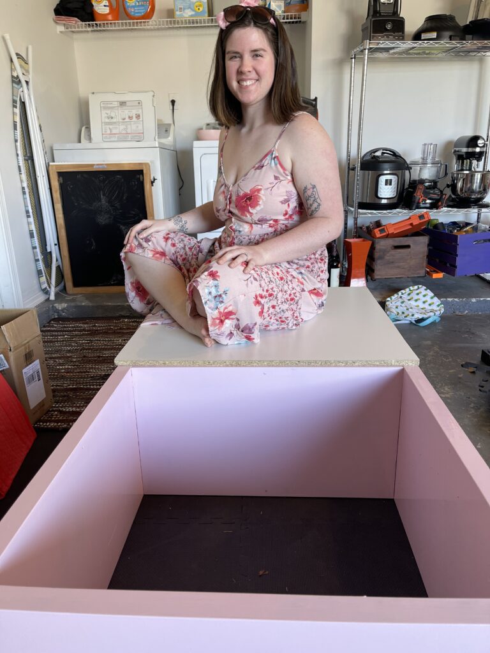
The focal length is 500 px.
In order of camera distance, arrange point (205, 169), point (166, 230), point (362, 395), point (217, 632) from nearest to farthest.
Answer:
point (217, 632) < point (362, 395) < point (166, 230) < point (205, 169)

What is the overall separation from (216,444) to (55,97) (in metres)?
3.04

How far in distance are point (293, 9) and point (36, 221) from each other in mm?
2207

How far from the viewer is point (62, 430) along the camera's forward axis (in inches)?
67.6

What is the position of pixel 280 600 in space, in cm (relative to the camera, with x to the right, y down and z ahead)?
(4, 30, 55)

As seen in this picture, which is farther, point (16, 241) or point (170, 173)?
point (170, 173)

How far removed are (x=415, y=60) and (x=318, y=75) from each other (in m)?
0.63

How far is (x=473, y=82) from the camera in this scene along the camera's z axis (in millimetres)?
3264

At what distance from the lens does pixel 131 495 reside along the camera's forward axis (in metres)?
1.20

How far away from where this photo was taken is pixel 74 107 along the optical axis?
368cm

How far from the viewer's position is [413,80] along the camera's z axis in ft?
10.8

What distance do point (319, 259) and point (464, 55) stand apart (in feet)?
8.32

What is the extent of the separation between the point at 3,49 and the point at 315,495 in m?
2.81

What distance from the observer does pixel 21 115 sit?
9.48 ft

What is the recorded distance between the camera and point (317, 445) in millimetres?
1236

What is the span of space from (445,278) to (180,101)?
2.33m

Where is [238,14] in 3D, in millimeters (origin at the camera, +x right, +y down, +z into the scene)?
(-17, -809, 1299)

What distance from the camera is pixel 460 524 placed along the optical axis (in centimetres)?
80

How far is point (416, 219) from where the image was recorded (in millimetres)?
3012

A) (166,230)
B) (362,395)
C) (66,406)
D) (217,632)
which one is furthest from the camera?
(66,406)

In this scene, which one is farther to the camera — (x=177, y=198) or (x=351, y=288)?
(x=177, y=198)

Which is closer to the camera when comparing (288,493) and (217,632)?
(217,632)

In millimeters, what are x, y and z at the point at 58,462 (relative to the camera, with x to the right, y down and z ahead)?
(-302, 221, 812)
